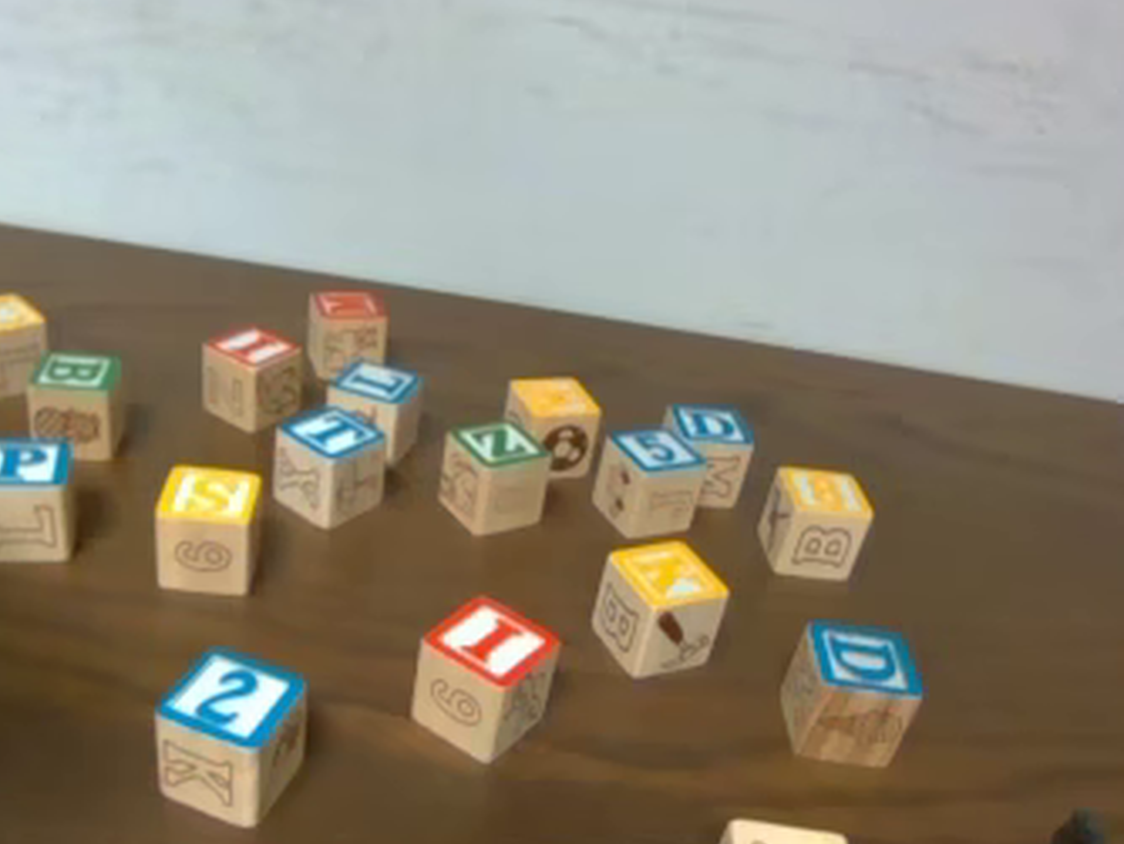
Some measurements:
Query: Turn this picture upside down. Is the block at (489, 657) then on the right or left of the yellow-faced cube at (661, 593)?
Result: Right.
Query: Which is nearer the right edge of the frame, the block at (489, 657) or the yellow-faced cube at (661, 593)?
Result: The yellow-faced cube.
